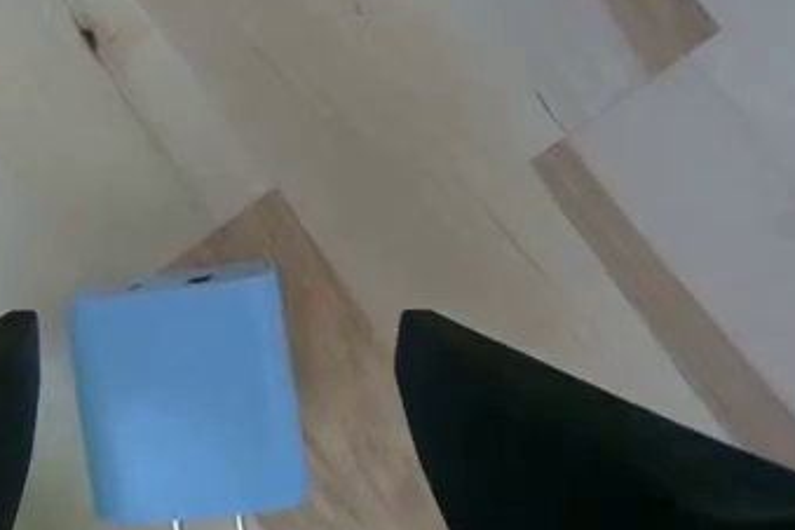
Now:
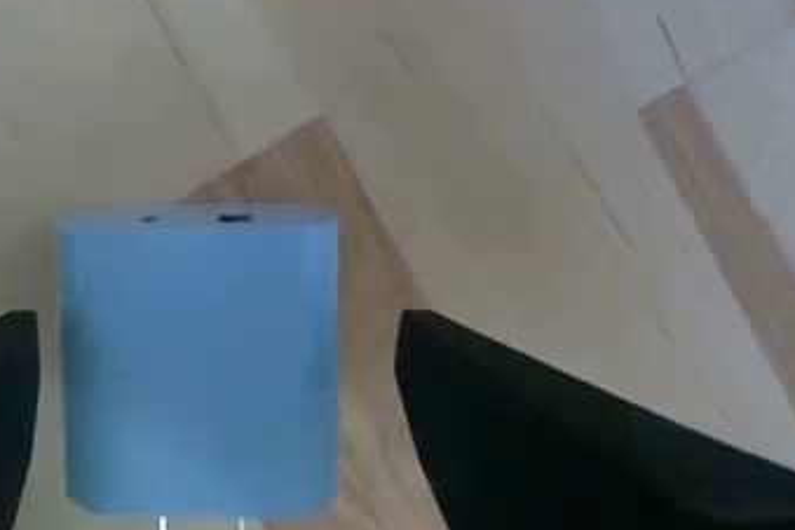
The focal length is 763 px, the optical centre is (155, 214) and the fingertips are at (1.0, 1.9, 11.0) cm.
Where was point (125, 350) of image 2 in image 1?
[125, 390]
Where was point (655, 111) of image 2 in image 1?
[544, 161]
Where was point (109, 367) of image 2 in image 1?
[114, 404]
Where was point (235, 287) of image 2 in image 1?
[204, 328]
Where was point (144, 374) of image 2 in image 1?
[142, 407]
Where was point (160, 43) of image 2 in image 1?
[143, 143]
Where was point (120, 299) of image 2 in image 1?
[117, 345]
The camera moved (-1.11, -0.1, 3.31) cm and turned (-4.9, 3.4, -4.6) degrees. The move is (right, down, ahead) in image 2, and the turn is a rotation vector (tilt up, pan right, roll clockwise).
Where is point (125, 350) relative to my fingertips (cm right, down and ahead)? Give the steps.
In image 1: (125, 390)
Lens distortion: small
With the camera's turn undone = (125, 390) rotated by (4.9, -3.4, 4.6) degrees = (69, 318)
Parallax in x = 69 - 125 = -56 px
Pixels from centre = 69 - 155 = -86 px
Depth = (focal length * move right - pixels from centre * move ahead) / parallax = (763 * (-1.11) - (-86) * 3.31) / (-56) = (-846.93 - (-284.66)) / (-56) = -562.27 / (-56) = 10.0 cm
Right of the camera = (x - centre x) * depth / focal length = (125 - 155) * 10.0 / 763 = -0.4 cm
Down from the camera = (y - centre y) * depth / focal length = (350 - 214) * 10.0 / 763 = 1.8 cm
From the fingertips = (right, down, depth) - fingertips = (-0.4, 1.8, 10.0) - (1.0, 1.9, 11.0) = (-1.4, -0.1, -1.0) cm
Would the fingertips close on that exact spot? yes
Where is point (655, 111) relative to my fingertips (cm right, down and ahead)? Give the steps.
In image 1: (544, 161)
Lens distortion: small
With the camera's turn undone = (544, 161) rotated by (4.9, -3.4, 4.6) degrees = (497, 126)
Parallax in x = 497 - 655 = -158 px
Pixels from centre = 497 - 155 = 342 px
Depth = (focal length * move right - pixels from centre * move ahead) / parallax = (763 * (-1.11) - 342 * 3.31) / (-158) = (-846.93 - 1132.02) / (-158) = -1978.95 / (-158) = 12.5 cm
Right of the camera = (x - centre x) * depth / focal length = (655 - 155) * 12.5 / 763 = 8.2 cm
Down from the camera = (y - centre y) * depth / focal length = (111 - 214) * 12.5 / 763 = -1.7 cm
From the fingertips = (right, down, depth) - fingertips = (8.2, -1.7, 12.5) - (1.0, 1.9, 11.0) = (7.2, -3.6, 1.5) cm
Would the fingertips close on that exact spot? no
